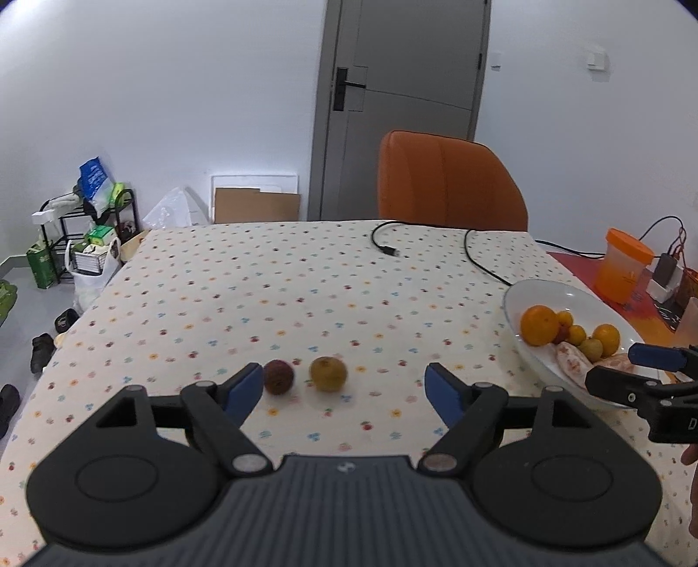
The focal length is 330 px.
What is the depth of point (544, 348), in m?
0.289
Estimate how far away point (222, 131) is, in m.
1.427
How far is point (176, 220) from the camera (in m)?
1.396
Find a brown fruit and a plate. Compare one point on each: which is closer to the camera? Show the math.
Brown fruit: at (328, 370), depth ~ 23.0 cm
Plate: at (590, 312), depth ~ 32.7 cm
Depths: 23.0 < 32.7
Closer: brown fruit
